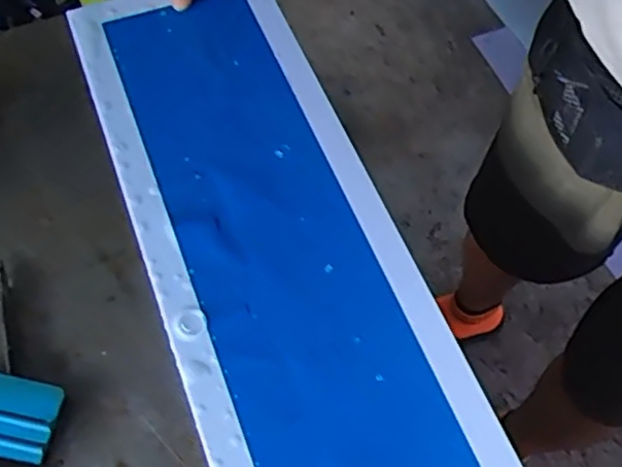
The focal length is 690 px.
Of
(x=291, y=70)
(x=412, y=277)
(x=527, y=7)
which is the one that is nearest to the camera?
(x=412, y=277)

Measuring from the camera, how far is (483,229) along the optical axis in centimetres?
84.2

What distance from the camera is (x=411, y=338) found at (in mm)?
527

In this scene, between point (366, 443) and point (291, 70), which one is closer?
point (366, 443)

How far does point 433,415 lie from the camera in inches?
19.55

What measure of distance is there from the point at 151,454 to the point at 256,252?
171 mm

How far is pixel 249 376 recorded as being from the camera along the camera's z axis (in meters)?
0.510

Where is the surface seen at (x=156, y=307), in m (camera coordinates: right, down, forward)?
(-0.120, 0.058, 0.544)

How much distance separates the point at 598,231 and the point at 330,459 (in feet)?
1.091

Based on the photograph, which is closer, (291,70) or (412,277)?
(412,277)

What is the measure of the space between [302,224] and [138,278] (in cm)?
14.0

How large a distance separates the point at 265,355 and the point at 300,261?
0.274 feet

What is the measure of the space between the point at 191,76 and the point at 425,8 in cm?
129.0

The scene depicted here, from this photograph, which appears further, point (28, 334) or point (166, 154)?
point (166, 154)

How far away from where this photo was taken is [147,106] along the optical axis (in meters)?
0.620

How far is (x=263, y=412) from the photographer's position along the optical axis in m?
0.498

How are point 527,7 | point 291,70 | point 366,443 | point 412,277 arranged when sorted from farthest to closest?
point 527,7 > point 291,70 > point 412,277 > point 366,443

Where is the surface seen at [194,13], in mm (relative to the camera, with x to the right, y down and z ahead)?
(-117, -220, 695)

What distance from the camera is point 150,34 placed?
0.680m

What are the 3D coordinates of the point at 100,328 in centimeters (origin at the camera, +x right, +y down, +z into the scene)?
(-16.0, 7.2, 53.3)

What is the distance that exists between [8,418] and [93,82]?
299 mm

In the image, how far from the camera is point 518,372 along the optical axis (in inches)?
50.97

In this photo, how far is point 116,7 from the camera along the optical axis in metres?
0.695
